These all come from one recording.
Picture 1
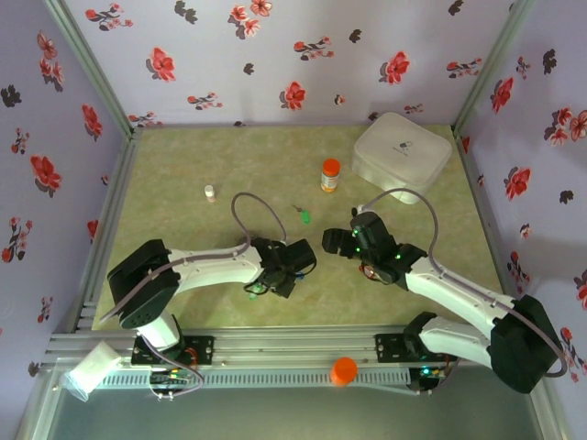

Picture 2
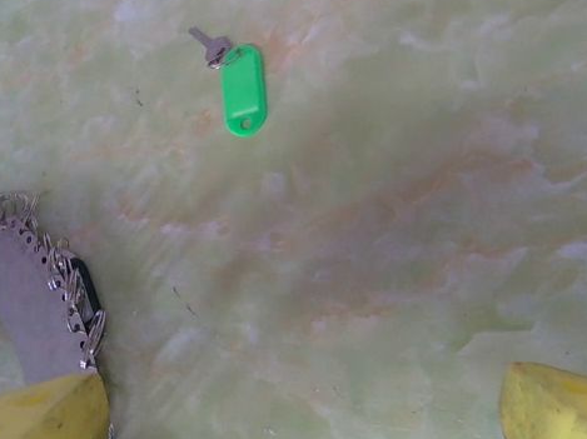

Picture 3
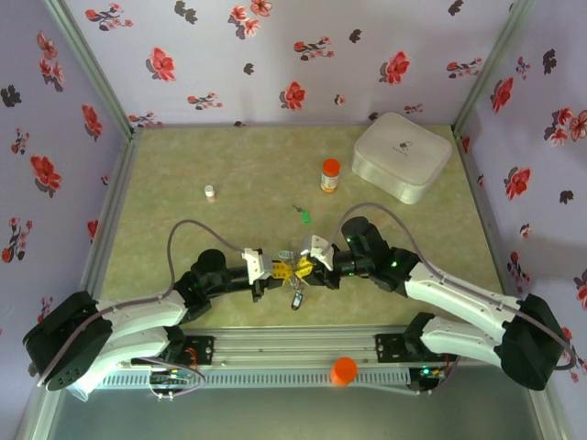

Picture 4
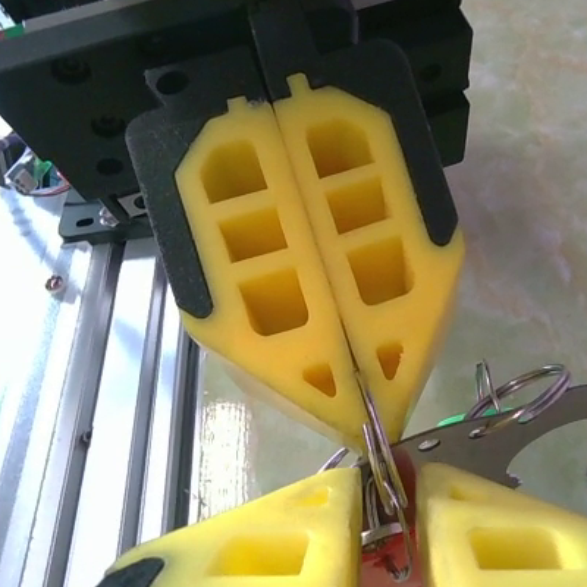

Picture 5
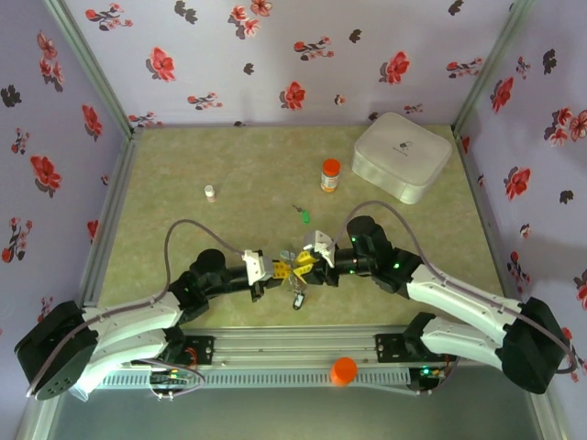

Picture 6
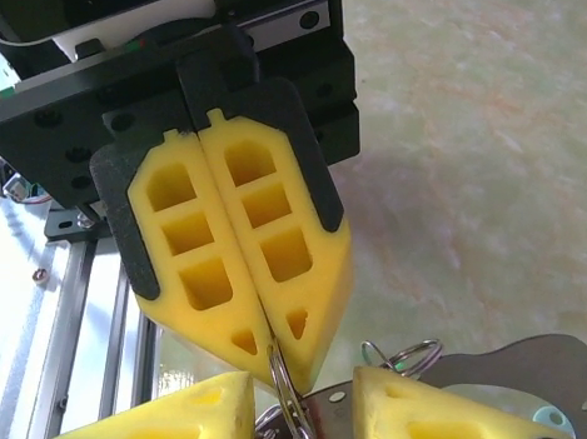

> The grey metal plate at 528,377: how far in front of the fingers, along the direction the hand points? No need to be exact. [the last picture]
121mm
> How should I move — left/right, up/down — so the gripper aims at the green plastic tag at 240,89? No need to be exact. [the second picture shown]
Left by 28mm, up by 22mm
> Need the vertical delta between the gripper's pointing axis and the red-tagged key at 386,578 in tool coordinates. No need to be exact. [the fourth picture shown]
Down by 23mm
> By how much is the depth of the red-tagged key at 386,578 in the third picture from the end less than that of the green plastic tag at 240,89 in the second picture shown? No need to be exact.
137mm
